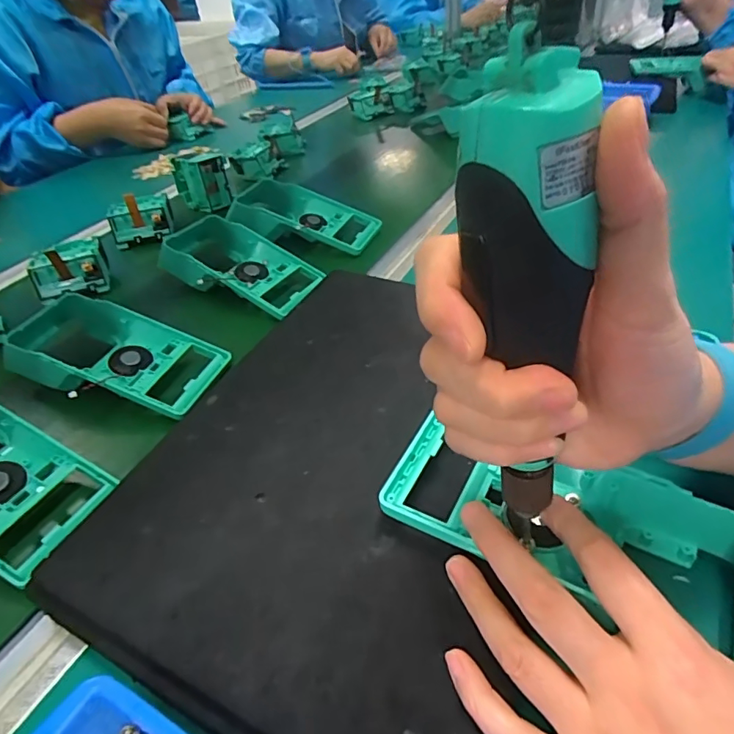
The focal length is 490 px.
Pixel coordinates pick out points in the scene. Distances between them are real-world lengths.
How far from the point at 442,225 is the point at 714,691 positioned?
0.532m

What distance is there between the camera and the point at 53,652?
0.866ft

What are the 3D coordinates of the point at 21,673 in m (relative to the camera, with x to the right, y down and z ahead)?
(-0.180, 0.160, 0.258)

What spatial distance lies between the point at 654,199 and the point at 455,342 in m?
0.069

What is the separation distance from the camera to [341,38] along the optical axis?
1499mm

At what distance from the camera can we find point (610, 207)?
0.143 m

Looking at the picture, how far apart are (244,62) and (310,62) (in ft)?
0.638

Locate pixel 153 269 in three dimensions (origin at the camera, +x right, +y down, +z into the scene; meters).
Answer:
(-0.258, -0.118, 0.596)

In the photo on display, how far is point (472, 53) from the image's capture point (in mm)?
1420

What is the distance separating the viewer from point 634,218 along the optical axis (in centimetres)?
14.2

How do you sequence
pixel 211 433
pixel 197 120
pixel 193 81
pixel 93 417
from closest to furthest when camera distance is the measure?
pixel 211 433 → pixel 93 417 → pixel 197 120 → pixel 193 81

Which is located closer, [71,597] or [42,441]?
[71,597]

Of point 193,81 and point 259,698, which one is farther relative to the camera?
point 193,81

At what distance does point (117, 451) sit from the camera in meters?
0.398

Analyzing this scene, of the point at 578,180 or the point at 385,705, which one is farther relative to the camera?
the point at 385,705

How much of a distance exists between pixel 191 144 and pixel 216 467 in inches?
34.98

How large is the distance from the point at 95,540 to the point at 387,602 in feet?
0.553

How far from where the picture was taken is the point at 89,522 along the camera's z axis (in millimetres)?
289

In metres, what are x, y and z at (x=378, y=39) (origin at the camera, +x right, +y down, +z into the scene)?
(0.033, -0.955, 1.441)

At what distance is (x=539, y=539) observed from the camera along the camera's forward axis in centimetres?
25.2

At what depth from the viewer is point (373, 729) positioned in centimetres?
20.3

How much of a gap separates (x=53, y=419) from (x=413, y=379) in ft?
1.002

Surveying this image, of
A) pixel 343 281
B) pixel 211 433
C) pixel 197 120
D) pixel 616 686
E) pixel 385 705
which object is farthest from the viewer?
pixel 197 120
